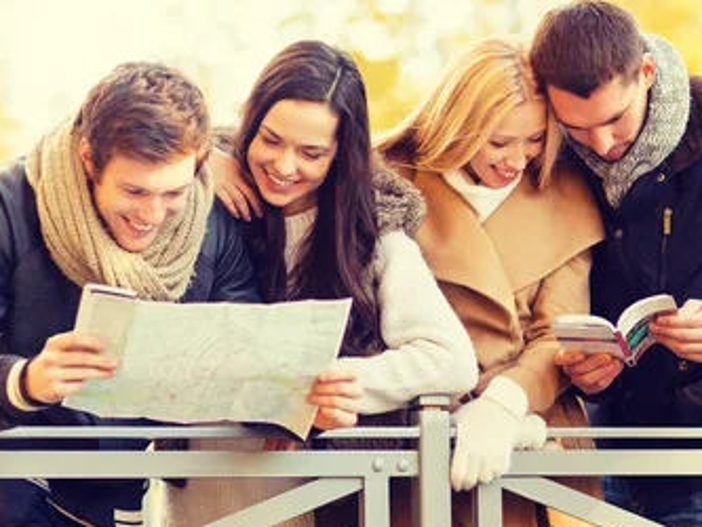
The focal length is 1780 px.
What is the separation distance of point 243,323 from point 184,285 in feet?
1.34

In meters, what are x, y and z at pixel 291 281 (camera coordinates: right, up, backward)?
(-0.12, -0.04, -3.77)

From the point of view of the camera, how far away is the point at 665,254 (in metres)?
3.92

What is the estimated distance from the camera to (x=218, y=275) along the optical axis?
12.2 feet

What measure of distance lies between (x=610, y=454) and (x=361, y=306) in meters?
0.60

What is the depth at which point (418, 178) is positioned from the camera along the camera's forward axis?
397cm

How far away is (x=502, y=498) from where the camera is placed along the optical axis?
388 centimetres

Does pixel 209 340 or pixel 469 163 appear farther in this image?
pixel 469 163

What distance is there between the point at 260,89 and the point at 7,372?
927mm

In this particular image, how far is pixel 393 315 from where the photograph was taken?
12.1ft

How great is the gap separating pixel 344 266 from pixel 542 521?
2.41 feet

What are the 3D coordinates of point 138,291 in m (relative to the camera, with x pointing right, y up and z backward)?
(-0.41, -0.06, -3.47)

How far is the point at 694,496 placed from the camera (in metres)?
3.83

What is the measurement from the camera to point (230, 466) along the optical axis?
11.3ft

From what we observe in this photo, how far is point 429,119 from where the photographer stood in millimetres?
3933

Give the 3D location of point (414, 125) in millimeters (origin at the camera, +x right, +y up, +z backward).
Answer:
(142, 310, -3986)

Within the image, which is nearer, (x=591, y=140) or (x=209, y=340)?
(x=209, y=340)

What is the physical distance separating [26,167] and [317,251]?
0.64 metres

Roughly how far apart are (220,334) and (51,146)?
1.97 feet

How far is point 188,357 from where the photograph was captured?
125 inches
